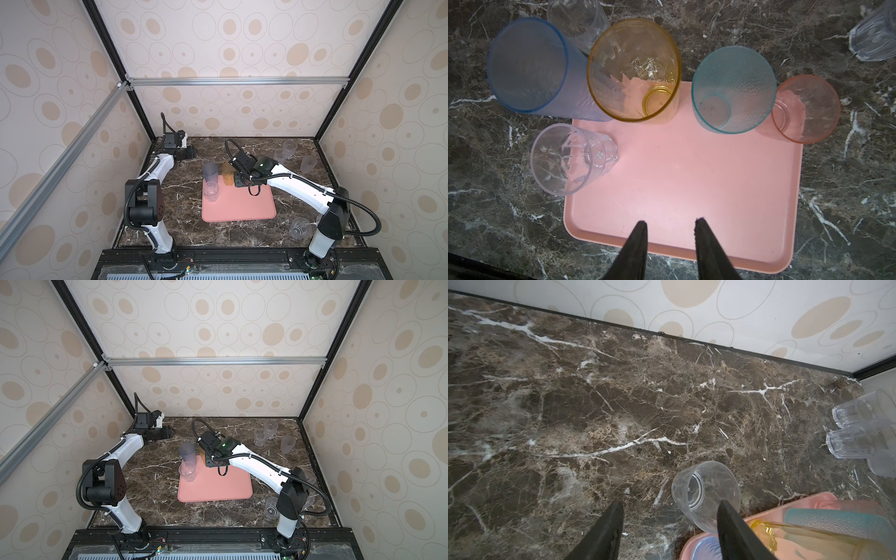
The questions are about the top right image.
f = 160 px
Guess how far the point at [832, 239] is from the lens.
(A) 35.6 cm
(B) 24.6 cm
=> (B) 24.6 cm
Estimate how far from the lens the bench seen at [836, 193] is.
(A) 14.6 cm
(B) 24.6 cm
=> (B) 24.6 cm
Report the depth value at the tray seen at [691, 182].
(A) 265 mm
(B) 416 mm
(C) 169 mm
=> (A) 265 mm
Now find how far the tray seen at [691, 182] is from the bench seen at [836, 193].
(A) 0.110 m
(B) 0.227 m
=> (B) 0.227 m
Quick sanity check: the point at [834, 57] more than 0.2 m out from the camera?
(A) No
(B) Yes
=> (B) Yes
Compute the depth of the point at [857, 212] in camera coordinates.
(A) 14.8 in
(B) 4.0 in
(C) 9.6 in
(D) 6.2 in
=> (C) 9.6 in
